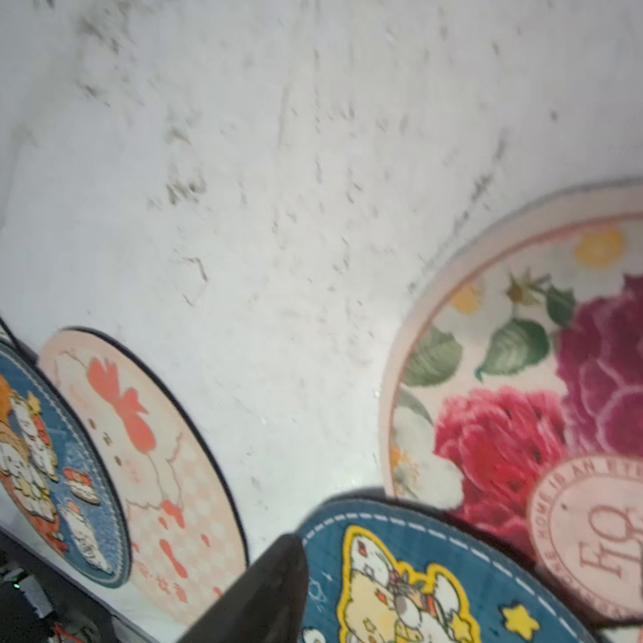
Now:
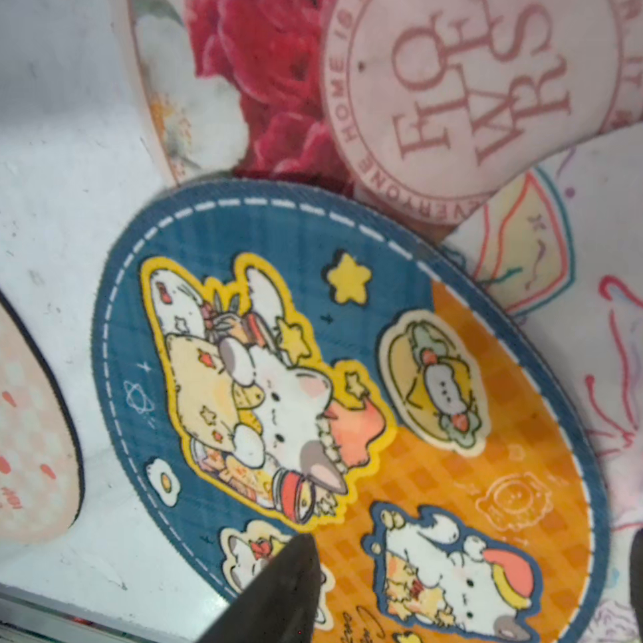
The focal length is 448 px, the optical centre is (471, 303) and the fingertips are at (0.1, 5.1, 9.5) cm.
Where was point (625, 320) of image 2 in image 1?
out of view
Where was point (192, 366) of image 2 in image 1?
[368, 594]
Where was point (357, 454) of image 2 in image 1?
out of view
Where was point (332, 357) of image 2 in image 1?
out of view
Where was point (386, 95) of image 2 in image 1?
[578, 529]
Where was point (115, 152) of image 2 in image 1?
[349, 451]
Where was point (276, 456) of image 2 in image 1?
out of view
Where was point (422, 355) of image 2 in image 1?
out of view
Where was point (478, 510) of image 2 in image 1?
out of view
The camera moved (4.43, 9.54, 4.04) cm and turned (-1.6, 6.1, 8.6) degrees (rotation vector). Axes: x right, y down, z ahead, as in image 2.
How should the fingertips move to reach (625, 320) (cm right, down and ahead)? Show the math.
Match in image 1: out of view, so can't triangulate
Estimated depth ≈ 9.9 cm
Right of the camera = (x - centre x) · depth / focal length = (625 - 471) · 9.9 / 448 = 3.4 cm
Down from the camera = (y - centre y) · depth / focal length = (320 - 303) · 9.9 / 448 = 0.4 cm
From the fingertips = (right, down, depth) - fingertips = (3.4, 0.4, 9.9) - (0.1, 5.1, 9.5) = (3.3, -4.7, 0.4) cm
If I closed now, would that point be between the fingertips? no
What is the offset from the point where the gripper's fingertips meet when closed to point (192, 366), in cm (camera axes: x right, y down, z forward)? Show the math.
Match in image 1: (368, 594)
Lens distortion: small, but non-square pixels can throw off triangulation
Estimated depth ≈ 14.2 cm
Right of the camera ≈ -8.9 cm
Down from the camera ≈ 1.8 cm
From the fingertips = (right, down, depth) - fingertips = (-8.9, 1.8, 14.2) - (0.1, 5.1, 9.5) = (-9.0, -3.3, 4.7) cm
If I closed now, would that point be between the fingertips? no
